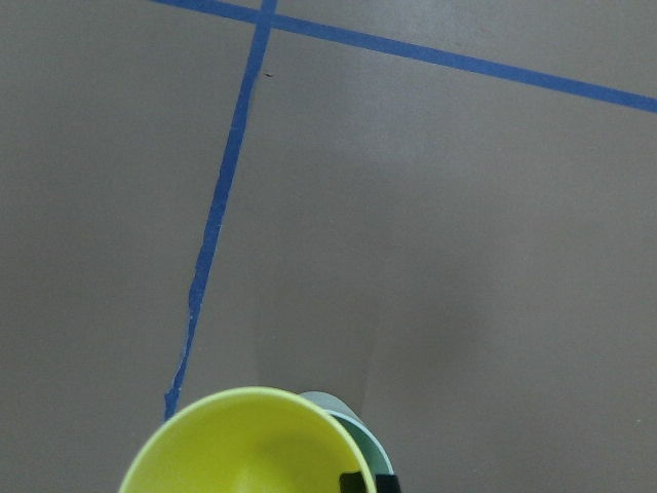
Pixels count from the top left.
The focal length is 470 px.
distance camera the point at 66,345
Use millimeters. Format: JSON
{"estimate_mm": 306}
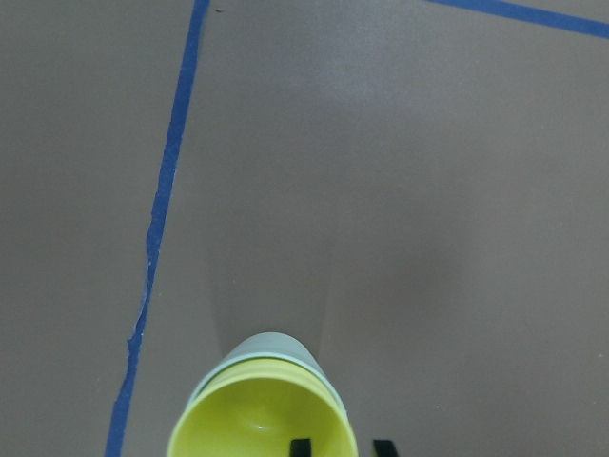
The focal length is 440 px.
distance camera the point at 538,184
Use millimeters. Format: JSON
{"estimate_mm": 296}
